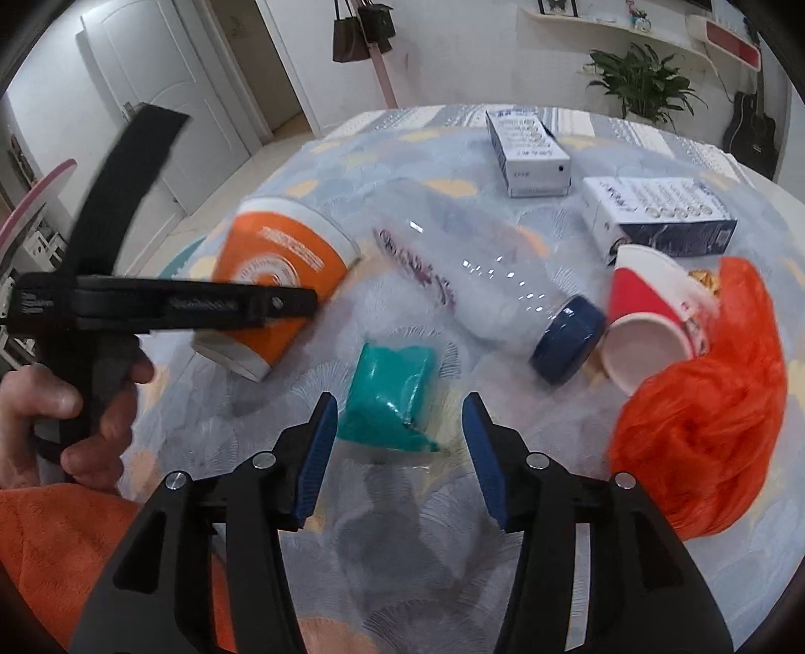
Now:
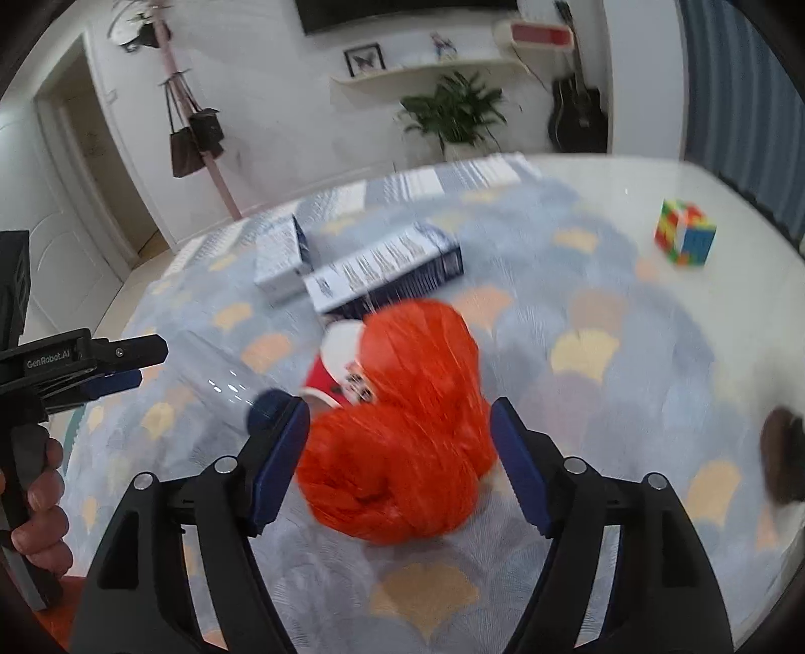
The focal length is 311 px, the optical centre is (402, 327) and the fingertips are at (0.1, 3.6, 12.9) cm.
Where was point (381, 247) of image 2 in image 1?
[665, 186]
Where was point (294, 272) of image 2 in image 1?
[557, 167]
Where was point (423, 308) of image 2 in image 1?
[757, 278]
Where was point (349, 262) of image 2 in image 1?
[634, 184]
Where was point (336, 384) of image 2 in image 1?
[682, 321]
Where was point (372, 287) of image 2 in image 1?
[670, 222]
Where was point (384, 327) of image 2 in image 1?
[742, 282]
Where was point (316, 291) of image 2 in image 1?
[606, 198]
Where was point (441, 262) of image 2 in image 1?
[718, 230]
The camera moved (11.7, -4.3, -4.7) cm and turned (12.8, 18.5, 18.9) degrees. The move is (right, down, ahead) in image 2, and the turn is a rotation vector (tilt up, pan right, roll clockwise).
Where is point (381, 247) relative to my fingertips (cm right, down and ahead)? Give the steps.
Match in image 1: (665, 186)
Lens distortion: too large to triangulate
Depth by eye ≈ 27.1 cm
Right of the camera ≈ -1.9 cm
Down from the camera ≈ -7.2 cm
From the fingertips = (right, down, depth) − fingertips = (-1.9, -7.2, 27.1) − (0.1, 3.6, 12.9) = (-2.0, -10.8, 14.2) cm
Between the fingers? no
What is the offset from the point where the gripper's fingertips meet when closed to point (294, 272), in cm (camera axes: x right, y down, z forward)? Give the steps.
Match in image 1: (557, 167)
Lens distortion: too large to triangulate
Depth by eye ≈ 29.0 cm
Right of the camera ≈ -10.7 cm
Down from the camera ≈ -5.4 cm
From the fingertips = (right, down, depth) − fingertips = (-10.7, -5.4, 29.0) − (0.1, 3.6, 12.9) = (-10.8, -9.0, 16.1) cm
Between the fingers? no
